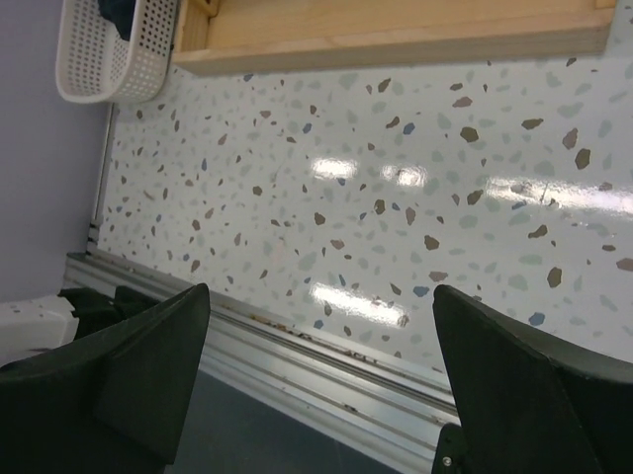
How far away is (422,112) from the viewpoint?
0.457 meters

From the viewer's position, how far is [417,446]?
17.47 inches

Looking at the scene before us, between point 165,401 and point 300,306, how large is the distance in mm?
429

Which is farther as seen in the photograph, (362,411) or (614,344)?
(362,411)

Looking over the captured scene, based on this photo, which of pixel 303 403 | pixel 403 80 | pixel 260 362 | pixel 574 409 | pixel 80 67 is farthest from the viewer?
pixel 80 67

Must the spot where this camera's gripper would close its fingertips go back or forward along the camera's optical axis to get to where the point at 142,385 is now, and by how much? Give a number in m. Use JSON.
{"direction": "back", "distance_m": 0.056}

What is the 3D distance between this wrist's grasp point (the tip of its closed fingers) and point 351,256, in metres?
0.349

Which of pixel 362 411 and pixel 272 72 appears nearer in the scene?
pixel 362 411

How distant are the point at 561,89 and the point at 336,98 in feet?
0.850

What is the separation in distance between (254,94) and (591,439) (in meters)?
0.602

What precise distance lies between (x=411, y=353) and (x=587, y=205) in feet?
0.785

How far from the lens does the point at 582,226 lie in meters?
0.375

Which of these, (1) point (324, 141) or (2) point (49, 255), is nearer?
(1) point (324, 141)

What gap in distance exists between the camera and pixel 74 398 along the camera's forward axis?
0.224 feet

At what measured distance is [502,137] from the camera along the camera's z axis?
0.413 metres

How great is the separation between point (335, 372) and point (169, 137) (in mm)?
488

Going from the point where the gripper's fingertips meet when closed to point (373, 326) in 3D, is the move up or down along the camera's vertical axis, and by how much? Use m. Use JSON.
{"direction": "down", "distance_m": 0.085}

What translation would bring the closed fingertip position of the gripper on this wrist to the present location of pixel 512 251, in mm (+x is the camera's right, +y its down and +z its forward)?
(199, -9, 256)

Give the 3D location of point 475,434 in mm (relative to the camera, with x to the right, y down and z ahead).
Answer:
(42, 53, 107)

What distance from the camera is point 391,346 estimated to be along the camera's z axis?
467 millimetres

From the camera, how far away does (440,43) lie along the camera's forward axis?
1.337 feet

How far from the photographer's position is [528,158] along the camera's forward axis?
1.314 ft

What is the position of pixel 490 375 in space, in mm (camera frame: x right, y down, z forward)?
(42, 34, 98)

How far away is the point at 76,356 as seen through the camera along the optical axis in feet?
0.251

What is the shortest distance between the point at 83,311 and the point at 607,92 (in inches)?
26.92

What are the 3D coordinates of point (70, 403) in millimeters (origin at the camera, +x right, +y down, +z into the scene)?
(-44, 28, 67)

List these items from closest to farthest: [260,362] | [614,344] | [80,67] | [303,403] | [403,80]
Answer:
[614,344], [403,80], [303,403], [260,362], [80,67]
